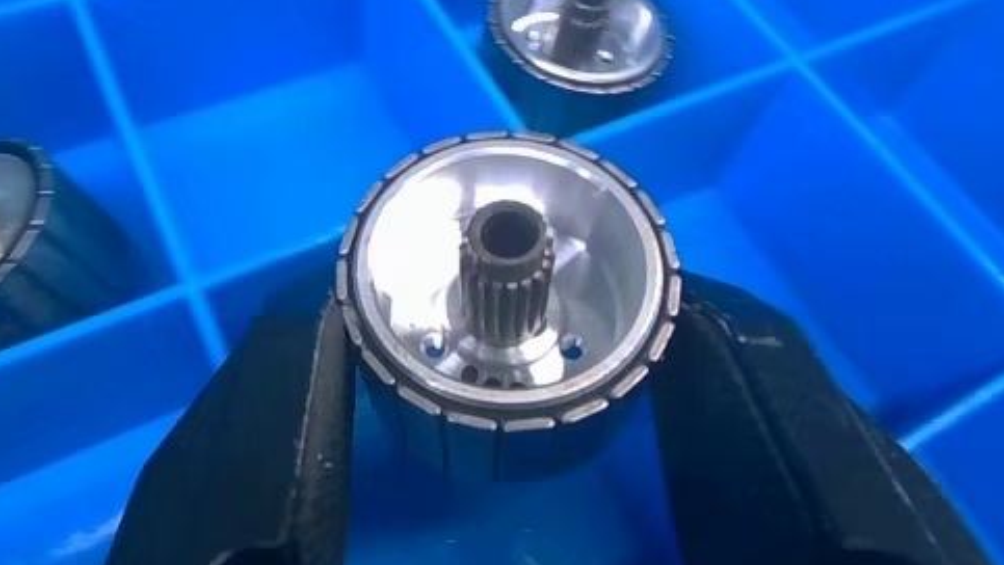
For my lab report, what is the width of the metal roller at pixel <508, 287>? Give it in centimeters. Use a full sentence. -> In reality, the metal roller at pixel <508, 287> is 3 cm wide.
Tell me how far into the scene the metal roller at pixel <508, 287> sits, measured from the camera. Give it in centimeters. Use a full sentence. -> From where the picture was taken, the metal roller at pixel <508, 287> is about 8 cm away.
